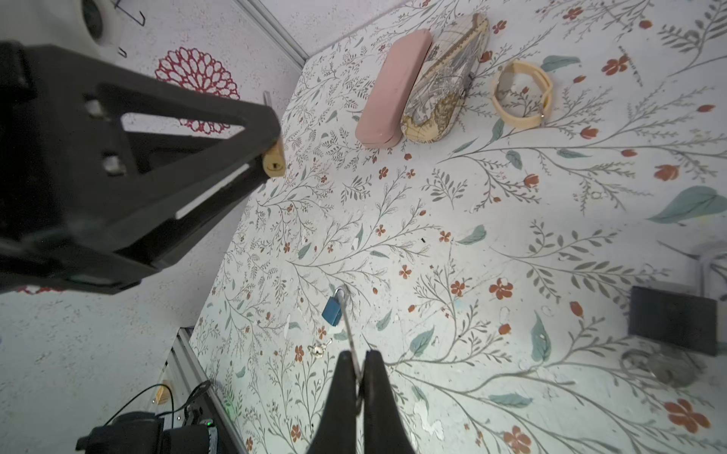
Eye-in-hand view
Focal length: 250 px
(1) hey which is further back, pixel (105, 36) or the blue padlock near (332, 310)
Solution: That's the blue padlock near (332, 310).
(2) How much distance separates the camera from pixel (456, 178)?
Solution: Looks like 0.274 metres.
(3) What's farther from the viewpoint: pixel (456, 359) or pixel (527, 98)?
Solution: It's pixel (527, 98).
(4) What's the straight distance from the small loose key near (319, 349) over to the blue padlock near (332, 310)?
Solution: The distance is about 0.050 metres.
(5) Depth estimate for the small loose key near (319, 349), please.
Solution: Approximately 0.312 metres.
(6) What's the distance from my viewpoint to pixel (74, 137)?
Solution: About 0.083 metres.
(7) how far pixel (74, 137) from pixel (456, 359)
Solution: Roughly 0.257 metres in a straight line.
(8) From the camera, how far is pixel (605, 56)?
Solution: 0.222 metres or so.
